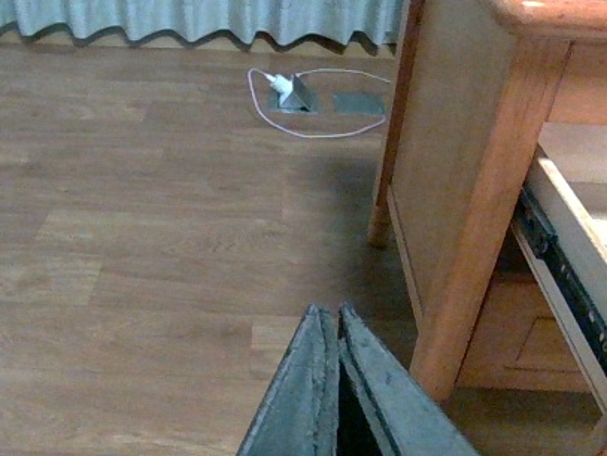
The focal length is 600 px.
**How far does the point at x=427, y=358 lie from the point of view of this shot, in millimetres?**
616 millimetres

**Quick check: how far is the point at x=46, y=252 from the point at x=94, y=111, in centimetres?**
52.8 centimetres

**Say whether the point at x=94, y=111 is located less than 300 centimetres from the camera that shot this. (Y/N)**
Y

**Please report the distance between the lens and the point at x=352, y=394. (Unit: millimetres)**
79 millimetres

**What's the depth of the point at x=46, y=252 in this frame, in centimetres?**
94.4 centimetres

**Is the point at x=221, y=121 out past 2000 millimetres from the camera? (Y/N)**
N

